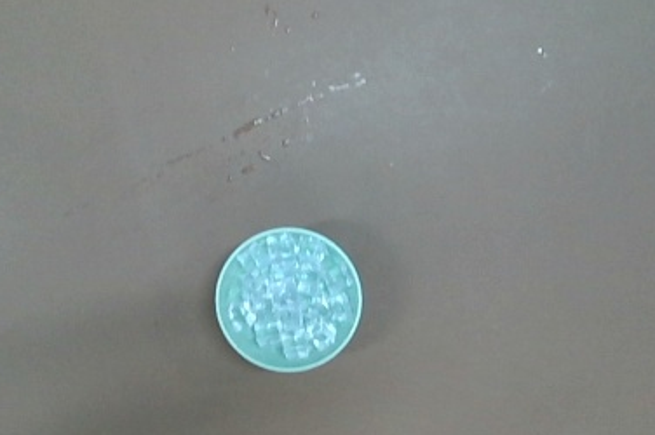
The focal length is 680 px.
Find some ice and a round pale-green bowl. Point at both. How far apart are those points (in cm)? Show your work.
Ice: at (288, 298), depth: about 63.0 cm
Round pale-green bowl: at (225, 307), depth: about 62.4 cm
Difference across the image: about 5.8 cm
Depth difference = 63.0 - 62.4 = 0.6 cm
Distance = sqrt(difference across the image^2 + depth difference^2) = sqrt(5.8^2 + 0.6^2) = 5.8 cm
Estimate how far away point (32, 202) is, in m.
0.65
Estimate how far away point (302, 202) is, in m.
0.66
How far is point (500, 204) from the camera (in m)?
0.67
